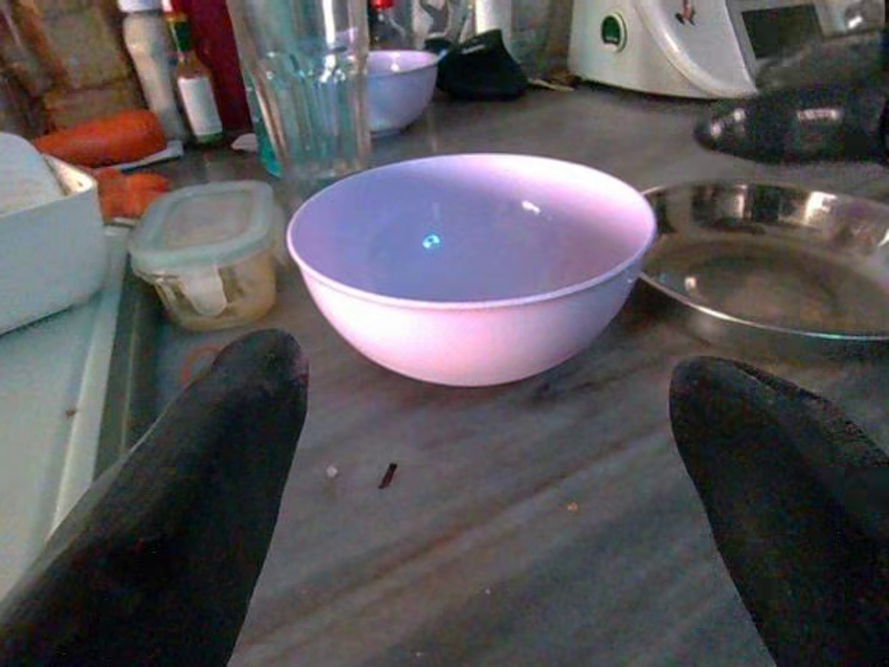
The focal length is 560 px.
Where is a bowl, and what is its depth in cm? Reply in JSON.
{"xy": [464, 270], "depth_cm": 27.4}
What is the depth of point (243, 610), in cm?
7.5
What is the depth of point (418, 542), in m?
0.175
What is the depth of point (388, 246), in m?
0.265
